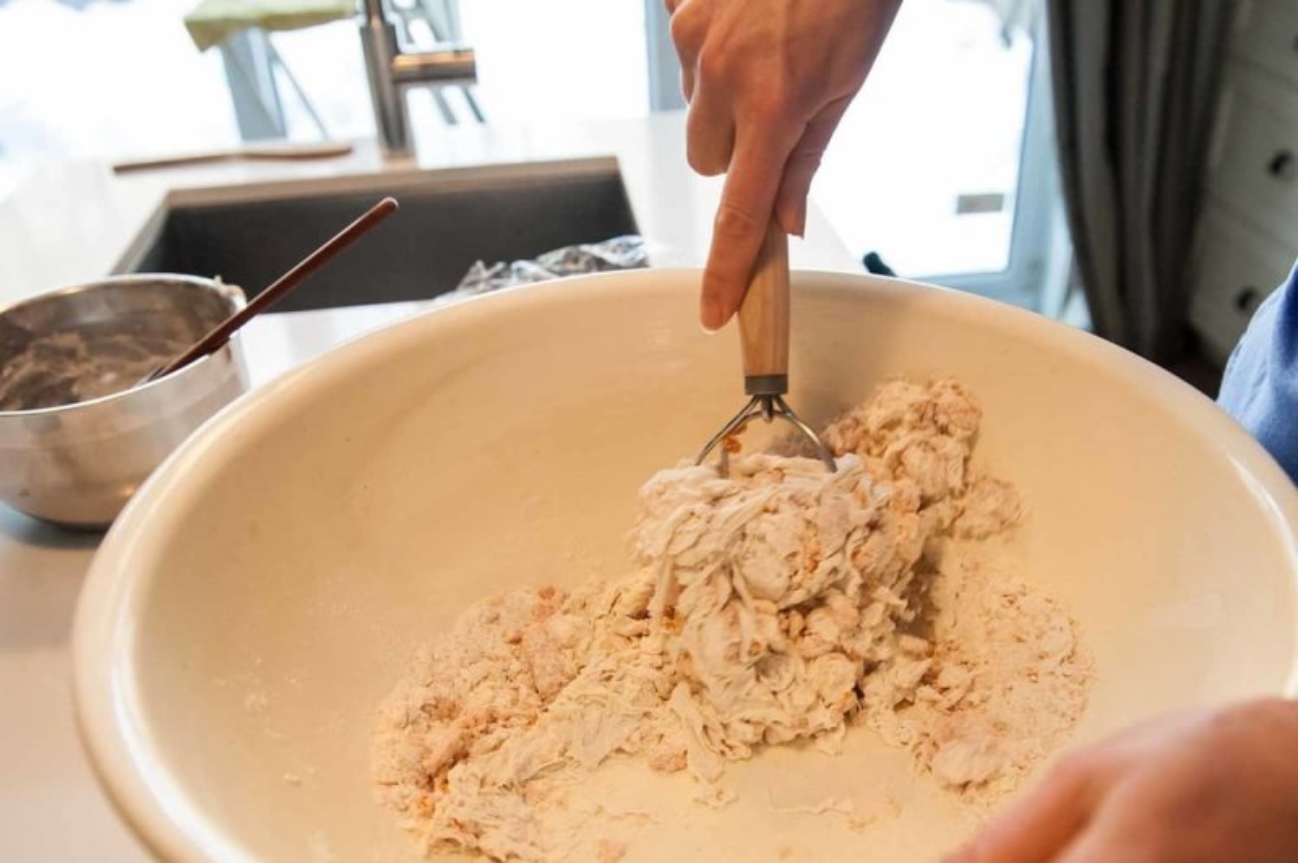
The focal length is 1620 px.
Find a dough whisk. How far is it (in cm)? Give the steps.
Position in the image: (766, 356)
Endpoints: (724, 476), (773, 219)
Span in pixels = √((773 − 724)² + (476 − 219)²) = 262 px
Real span ≈ 14.3 cm
Depth = focal length × real span ÷ span in pixels = 1620 × 14.3 ÷ 262 = 88.4 cm
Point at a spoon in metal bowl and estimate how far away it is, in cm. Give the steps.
Position in the image: (278, 289)
Endpoints: (138, 383), (395, 198)
Span in pixels = √((395 − 138)² + (383 − 198)²) = 317 px
Real span ≈ 19.1 cm
Depth = focal length × real span ÷ span in pixels = 1620 × 19.1 ÷ 317 = 97.6 cm
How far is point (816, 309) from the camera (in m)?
0.961
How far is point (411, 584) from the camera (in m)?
0.928
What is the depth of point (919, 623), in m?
0.932
